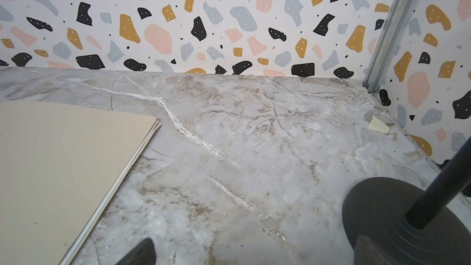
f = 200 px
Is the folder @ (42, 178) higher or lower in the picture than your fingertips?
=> higher
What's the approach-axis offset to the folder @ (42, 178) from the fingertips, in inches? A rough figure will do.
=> ~5 in
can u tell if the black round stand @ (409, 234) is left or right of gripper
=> right
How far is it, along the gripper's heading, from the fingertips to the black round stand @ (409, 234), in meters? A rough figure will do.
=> ~0.06 m
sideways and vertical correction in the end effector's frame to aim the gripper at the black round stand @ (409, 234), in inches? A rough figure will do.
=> right 5 in / down 3 in
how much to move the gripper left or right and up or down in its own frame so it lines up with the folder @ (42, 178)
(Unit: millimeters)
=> left 238 mm / down 59 mm
